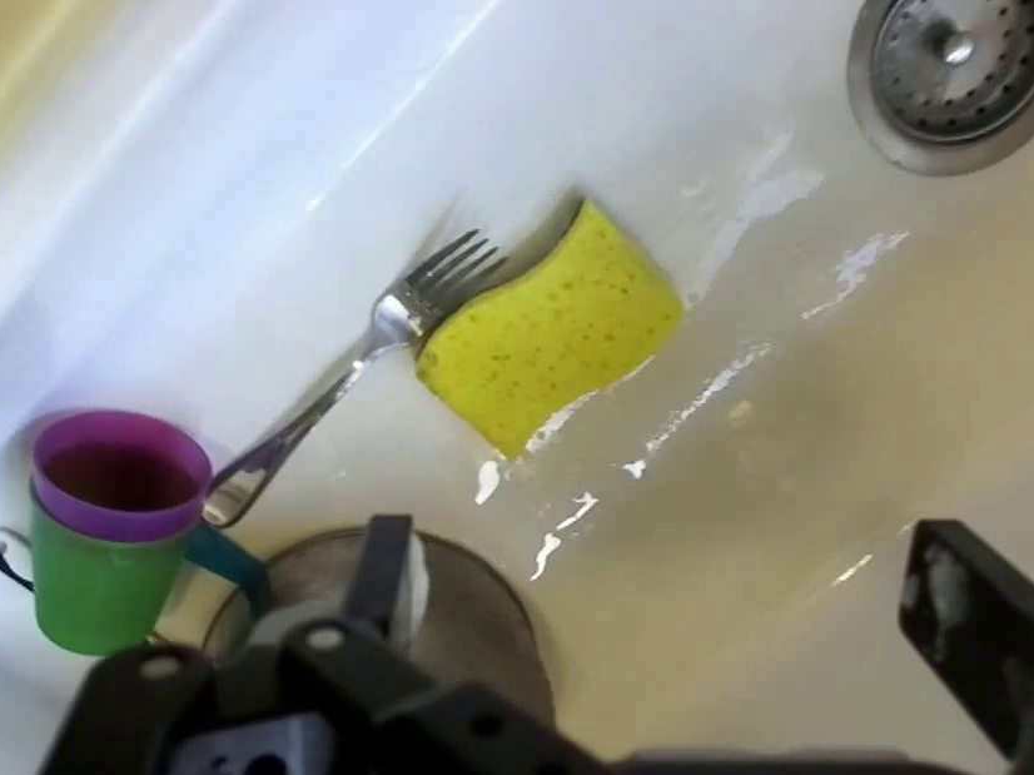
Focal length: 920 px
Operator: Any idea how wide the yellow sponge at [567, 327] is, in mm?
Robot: 68 millimeters
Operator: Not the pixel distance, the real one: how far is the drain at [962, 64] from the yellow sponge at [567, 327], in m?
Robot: 0.218 meters
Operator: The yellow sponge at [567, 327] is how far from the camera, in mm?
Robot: 434 millimeters
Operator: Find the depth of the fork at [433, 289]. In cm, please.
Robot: 43.7 centimeters
